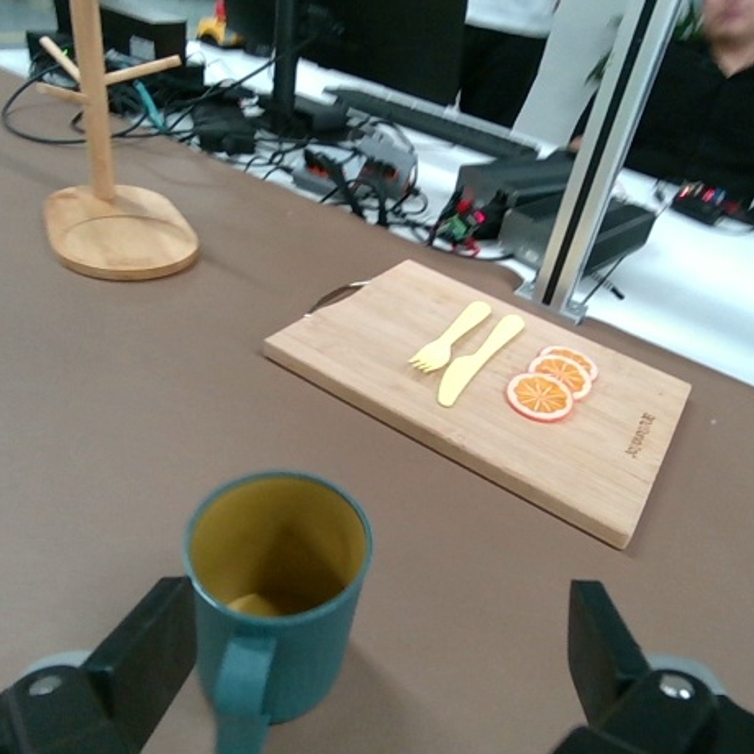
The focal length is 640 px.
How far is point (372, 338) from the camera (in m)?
0.574
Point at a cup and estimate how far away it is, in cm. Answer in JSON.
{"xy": [279, 595], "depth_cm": 36.2}
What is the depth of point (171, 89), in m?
1.037
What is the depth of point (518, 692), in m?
0.343
